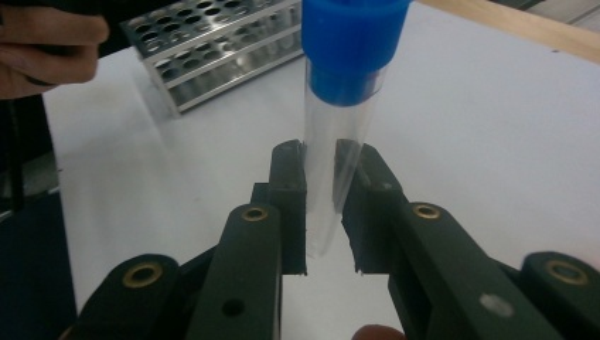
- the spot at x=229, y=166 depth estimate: 0.28 m.
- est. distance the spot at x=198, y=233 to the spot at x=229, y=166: 0.07 m.
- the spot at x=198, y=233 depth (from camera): 0.24 m.
